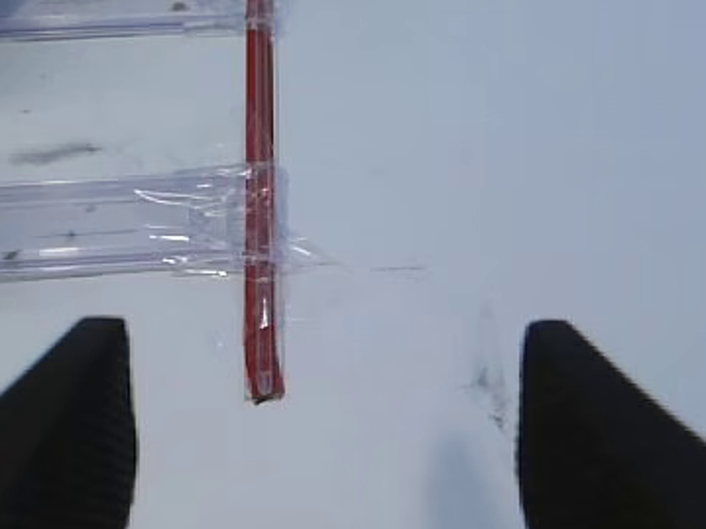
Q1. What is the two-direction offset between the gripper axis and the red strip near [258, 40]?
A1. left: 2.6 cm, down: 3.5 cm

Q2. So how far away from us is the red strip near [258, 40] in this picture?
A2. 38.5 cm

